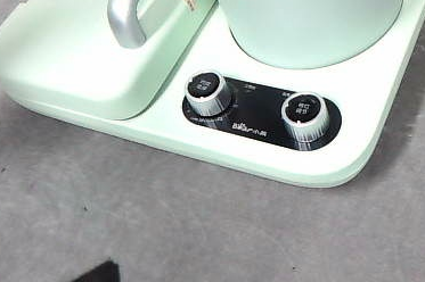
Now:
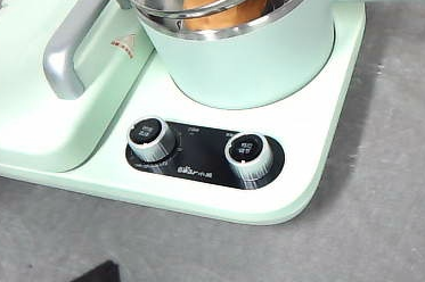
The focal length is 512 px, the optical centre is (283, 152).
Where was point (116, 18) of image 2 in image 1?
out of view
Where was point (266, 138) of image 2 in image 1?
[324, 100]
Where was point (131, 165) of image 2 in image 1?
[187, 118]
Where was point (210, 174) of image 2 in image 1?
[264, 132]
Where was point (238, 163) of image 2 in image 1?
[294, 123]
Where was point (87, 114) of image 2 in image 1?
[147, 64]
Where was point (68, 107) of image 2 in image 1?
[129, 56]
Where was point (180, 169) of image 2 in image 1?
[235, 126]
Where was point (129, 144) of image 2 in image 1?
[186, 97]
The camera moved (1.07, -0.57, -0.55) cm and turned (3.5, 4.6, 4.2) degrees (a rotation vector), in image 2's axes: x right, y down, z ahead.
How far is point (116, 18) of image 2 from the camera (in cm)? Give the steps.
Match in image 1: out of view, so can't triangulate
Estimated depth ≈ 45.3 cm
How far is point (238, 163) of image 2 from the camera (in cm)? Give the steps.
Match in image 1: (294, 123)
Lens distortion: small
Corrected for the turn = (294, 123) rotated by (-3.5, -4.6, -4.2) degrees = (252, 155)
Parallax in x = 252 − 238 = 14 px
Pixels from centre = 252 − 283 = -31 px
Depth = (focal length × move right − pixels from centre × move ahead) / parallax = (512 × 1.07 − (-31) × (-0.55)) / 14 = (547.84 − 17.05) / 14 = 530.79 / 14 = 37.9 cm
